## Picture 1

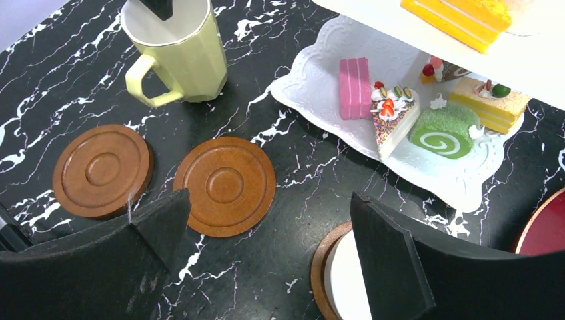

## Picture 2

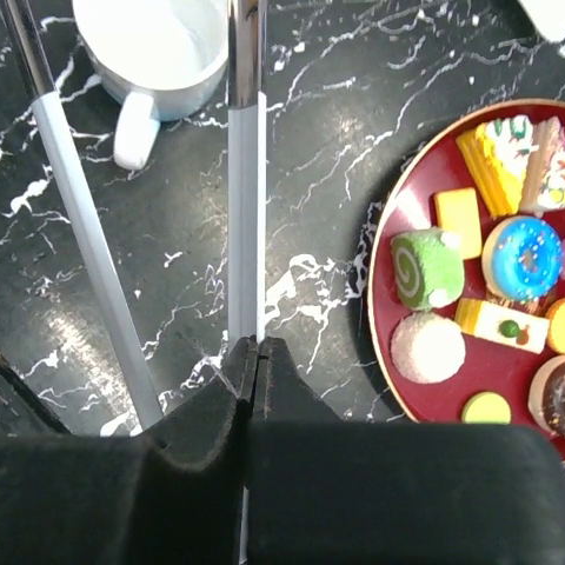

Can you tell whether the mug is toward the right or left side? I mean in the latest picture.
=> Left
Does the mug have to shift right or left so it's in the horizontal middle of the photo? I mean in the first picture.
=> Right
